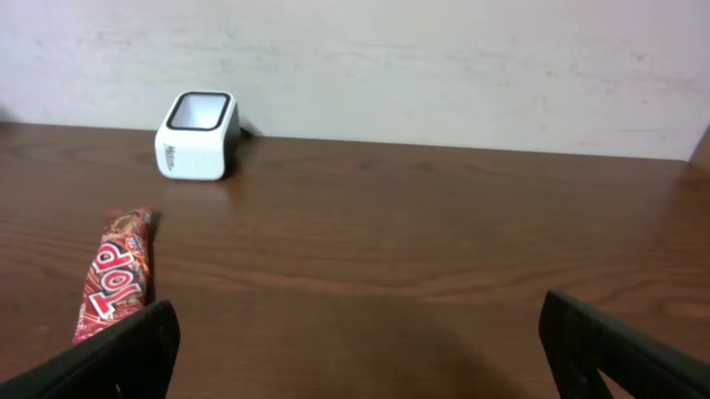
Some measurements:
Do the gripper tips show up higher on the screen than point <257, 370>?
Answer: Yes
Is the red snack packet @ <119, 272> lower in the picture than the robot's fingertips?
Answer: No
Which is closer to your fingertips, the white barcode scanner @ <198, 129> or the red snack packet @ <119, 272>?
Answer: The red snack packet
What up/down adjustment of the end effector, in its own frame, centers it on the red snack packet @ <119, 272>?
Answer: 11.2 cm down
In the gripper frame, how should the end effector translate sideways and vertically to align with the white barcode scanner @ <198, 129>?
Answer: 20.1 cm to the left, 4.0 cm down
